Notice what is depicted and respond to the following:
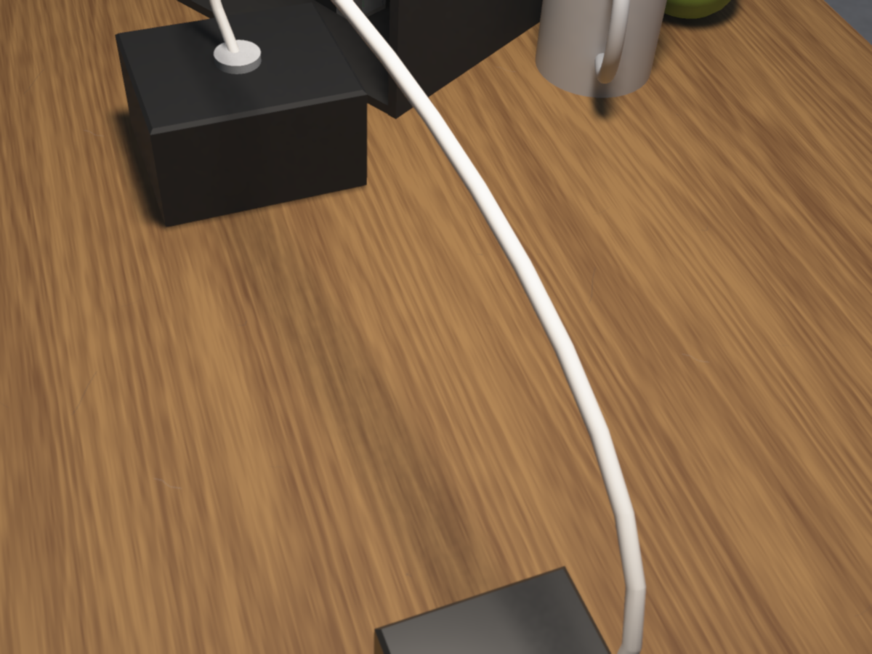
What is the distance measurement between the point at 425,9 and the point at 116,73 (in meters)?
0.203

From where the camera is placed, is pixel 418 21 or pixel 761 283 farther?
pixel 418 21

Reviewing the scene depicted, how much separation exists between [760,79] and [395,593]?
0.446 metres

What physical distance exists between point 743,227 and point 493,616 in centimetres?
31.5

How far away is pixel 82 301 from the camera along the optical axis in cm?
55.8

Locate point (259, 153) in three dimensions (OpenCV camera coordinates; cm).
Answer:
(-9.3, -9.2, 58.4)

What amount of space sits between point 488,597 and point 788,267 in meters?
0.293

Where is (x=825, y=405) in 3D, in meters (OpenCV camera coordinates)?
(0.188, 0.038, 0.534)

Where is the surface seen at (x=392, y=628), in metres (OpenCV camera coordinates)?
(-0.016, 0.107, 0.392)

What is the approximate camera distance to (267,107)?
22.38 inches

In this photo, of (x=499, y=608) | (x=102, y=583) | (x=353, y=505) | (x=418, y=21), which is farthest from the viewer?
(x=418, y=21)

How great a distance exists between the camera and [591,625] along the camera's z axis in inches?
15.62

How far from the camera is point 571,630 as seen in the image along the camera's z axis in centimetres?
39.5

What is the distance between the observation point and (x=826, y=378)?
546 mm

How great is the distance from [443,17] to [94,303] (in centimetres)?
26.8

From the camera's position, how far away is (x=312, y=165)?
1.979ft

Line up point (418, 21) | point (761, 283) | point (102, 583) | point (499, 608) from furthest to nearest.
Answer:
point (418, 21) → point (761, 283) → point (102, 583) → point (499, 608)

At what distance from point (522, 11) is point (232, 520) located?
1.364ft

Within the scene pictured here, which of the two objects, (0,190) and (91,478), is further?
(0,190)

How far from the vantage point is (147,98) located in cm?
56.9

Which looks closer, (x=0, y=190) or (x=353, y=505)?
(x=353, y=505)

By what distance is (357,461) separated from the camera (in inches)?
19.61

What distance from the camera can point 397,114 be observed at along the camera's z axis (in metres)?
0.674
